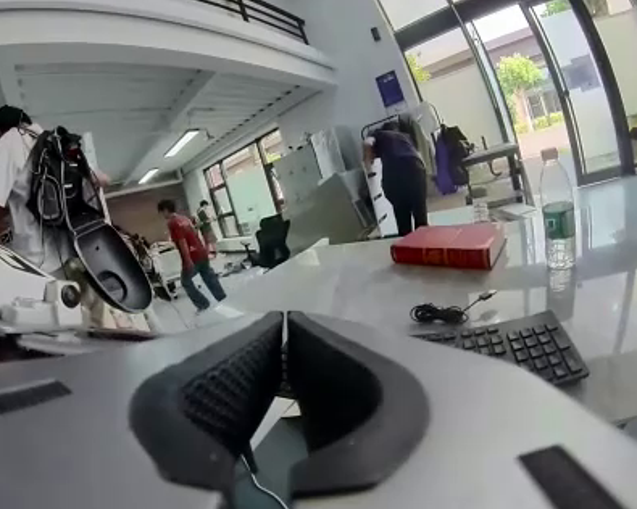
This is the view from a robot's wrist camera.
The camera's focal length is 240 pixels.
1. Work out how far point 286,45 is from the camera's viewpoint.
Estimated at 218cm.
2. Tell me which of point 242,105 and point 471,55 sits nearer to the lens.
Point 471,55 is closest.
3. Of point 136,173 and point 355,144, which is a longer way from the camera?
That would be point 136,173.
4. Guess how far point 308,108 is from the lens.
It's 344cm away.
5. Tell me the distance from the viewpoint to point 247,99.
Close to 320cm.
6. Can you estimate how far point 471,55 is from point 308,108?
Roughly 251cm in a straight line.
